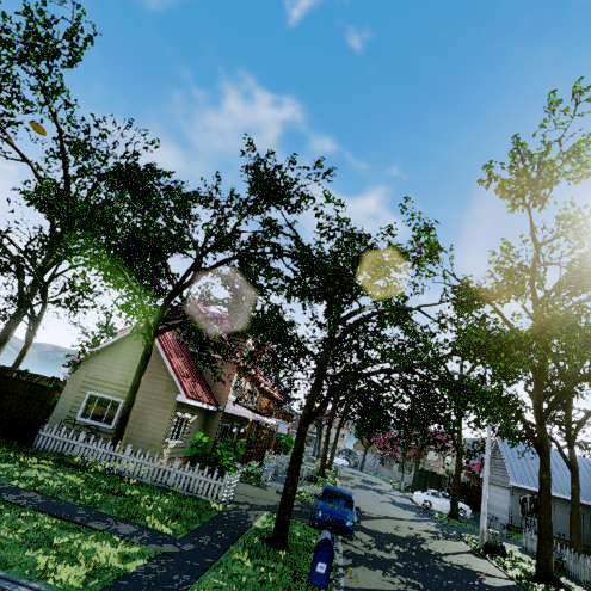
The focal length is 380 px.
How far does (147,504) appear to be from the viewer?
12.3m

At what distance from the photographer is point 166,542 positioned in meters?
9.65

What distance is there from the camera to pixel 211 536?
1091 centimetres

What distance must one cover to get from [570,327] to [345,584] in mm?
12899

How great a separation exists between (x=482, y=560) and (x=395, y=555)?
239 inches

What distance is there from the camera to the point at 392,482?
5131cm

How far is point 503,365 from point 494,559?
13.7m

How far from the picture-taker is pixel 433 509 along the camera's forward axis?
105 ft

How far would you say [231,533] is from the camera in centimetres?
1163

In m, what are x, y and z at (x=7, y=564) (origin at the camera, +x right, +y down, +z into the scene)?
(-4.96, 4.65, 7.00)

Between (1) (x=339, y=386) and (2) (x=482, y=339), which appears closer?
(2) (x=482, y=339)

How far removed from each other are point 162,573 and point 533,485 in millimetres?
30431

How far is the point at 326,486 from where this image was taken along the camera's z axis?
1654cm

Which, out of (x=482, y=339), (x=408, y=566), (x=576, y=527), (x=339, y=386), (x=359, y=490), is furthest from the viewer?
(x=359, y=490)

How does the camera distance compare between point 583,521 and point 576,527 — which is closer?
point 576,527

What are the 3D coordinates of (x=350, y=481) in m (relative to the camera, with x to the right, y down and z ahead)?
(5.67, 18.90, 38.94)

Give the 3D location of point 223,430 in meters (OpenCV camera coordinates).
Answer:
(-4.82, 9.25, 26.67)

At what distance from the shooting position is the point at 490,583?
13.4 meters

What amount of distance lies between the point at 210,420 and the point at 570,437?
72.4 ft

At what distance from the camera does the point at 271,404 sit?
48.5 meters

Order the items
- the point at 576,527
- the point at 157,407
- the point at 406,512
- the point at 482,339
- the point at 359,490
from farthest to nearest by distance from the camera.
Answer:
the point at 359,490
the point at 406,512
the point at 576,527
the point at 157,407
the point at 482,339

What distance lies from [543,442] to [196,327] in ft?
53.2

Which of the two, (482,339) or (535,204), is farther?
(535,204)
